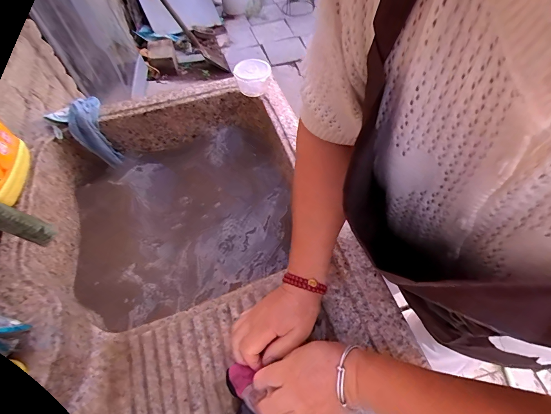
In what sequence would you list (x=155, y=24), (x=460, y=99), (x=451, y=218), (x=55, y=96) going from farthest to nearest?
1. (x=155, y=24)
2. (x=55, y=96)
3. (x=451, y=218)
4. (x=460, y=99)

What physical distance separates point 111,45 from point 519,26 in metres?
1.866

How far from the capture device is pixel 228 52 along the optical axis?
6.746 feet

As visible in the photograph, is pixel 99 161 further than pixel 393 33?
Yes

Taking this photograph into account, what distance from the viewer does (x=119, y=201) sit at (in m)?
0.655

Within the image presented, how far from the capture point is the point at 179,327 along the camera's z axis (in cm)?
47.7

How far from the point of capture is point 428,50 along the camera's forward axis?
168mm

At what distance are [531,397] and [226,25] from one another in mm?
2458

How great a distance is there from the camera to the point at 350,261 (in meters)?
0.448

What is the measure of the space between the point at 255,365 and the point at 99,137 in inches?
22.31

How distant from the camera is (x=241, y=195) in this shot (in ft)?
2.159

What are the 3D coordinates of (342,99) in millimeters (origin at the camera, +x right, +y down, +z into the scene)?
(62, -100, 288)

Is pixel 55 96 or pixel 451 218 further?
pixel 55 96

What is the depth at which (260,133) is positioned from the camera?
73.0cm

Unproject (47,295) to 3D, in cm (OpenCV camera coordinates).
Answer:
(-32.0, 12.5, 43.6)

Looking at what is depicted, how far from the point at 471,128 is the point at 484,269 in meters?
0.098

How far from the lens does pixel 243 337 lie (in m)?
0.390

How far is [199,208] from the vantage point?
670mm

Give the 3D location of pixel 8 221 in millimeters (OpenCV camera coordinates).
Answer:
(-203, 11, 235)

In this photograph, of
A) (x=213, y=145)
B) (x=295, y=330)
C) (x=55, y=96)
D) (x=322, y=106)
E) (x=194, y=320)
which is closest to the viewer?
(x=322, y=106)

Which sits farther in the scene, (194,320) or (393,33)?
(194,320)

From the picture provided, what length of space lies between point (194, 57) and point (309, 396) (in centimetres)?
222.0

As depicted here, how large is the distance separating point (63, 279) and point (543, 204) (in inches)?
26.41
